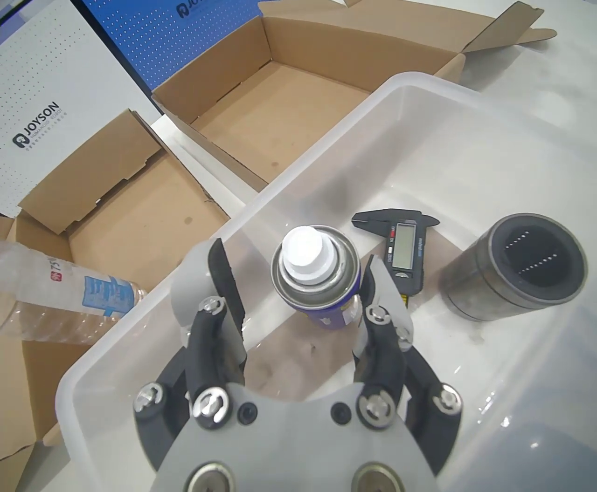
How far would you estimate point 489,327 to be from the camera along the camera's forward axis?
0.515 ft

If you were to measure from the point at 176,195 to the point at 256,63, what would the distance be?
270 mm

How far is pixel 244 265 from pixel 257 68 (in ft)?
1.280

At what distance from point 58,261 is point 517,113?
324mm

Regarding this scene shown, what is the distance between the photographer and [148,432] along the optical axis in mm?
63

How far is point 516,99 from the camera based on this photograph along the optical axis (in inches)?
9.05

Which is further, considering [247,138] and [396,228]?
[247,138]

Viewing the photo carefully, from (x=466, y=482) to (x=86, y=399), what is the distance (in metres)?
0.237

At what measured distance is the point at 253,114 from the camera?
1.067 feet

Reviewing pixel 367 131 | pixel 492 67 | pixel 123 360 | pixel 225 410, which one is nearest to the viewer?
pixel 225 410

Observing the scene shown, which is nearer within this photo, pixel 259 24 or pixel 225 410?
pixel 225 410

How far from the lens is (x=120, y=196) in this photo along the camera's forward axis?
0.326 m

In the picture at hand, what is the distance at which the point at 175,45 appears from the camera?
164.4cm

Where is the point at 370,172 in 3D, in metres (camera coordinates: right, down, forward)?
(0.067, -0.072, 0.192)

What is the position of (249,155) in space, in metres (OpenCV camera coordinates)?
(-0.058, -0.131, 0.291)

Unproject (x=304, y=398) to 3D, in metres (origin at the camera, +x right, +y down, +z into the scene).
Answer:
(0.008, 0.109, 0.168)

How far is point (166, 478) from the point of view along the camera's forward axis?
46 mm

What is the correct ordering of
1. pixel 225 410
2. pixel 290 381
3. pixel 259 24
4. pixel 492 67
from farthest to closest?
pixel 259 24 > pixel 492 67 > pixel 290 381 > pixel 225 410

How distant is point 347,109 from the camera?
281mm

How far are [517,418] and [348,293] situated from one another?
6.19 inches

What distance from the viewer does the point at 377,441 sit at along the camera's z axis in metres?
0.053

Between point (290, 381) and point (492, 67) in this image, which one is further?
point (492, 67)

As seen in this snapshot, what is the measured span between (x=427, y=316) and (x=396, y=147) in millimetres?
141
